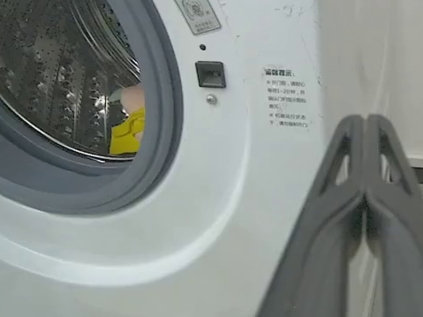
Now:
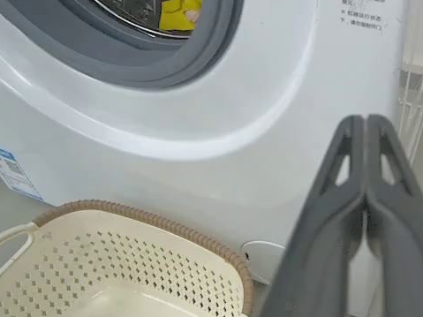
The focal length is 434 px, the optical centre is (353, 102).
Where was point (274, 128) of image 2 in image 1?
[223, 235]
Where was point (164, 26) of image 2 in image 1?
[115, 150]
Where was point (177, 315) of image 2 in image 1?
out of view
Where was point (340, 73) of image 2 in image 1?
[278, 171]
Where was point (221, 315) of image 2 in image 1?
out of view
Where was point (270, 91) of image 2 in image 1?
[217, 198]
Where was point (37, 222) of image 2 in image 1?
out of view
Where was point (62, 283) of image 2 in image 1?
out of view
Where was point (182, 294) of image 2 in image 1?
out of view
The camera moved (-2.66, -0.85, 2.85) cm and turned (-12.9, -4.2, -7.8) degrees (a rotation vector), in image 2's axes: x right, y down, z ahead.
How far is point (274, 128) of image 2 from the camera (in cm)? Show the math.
Same point in image 1: (223, 235)
Lens distortion: small
With the camera's turn undone = (223, 235) rotated by (12.9, 4.2, 7.8) degrees = (252, 117)
Parallax in x = 252 - 274 = -22 px
Pixels from centre = 252 - 353 = -101 px
Depth = (focal length * move right - pixels from centre * move ahead) / parallax = (434 * (-2.66) - (-101) * 2.85) / (-22) = (-1154.44 - (-287.85)) / (-22) = -866.59 / (-22) = 39.4 cm
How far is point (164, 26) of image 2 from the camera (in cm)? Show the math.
Same point in image 1: (115, 150)
Lens distortion: small
With the camera's turn undone = (115, 150) rotated by (12.9, 4.2, 7.8) degrees = (155, 22)
Parallax in x = 155 - 164 = -9 px, too small to triangulate
Depth by eye ~ 59.6 cm
